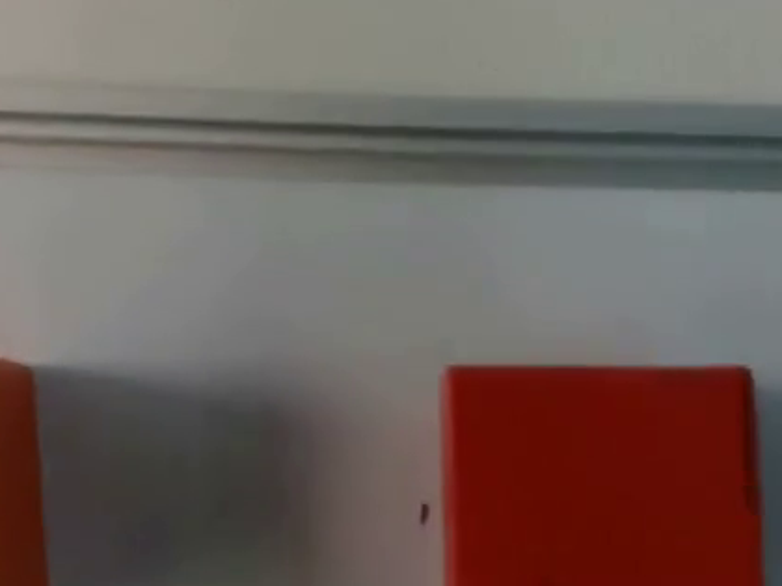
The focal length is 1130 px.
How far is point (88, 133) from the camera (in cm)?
24.2
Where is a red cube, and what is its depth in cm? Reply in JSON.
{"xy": [604, 525], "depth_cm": 18.0}
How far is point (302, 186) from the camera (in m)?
0.240
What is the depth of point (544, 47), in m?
0.242
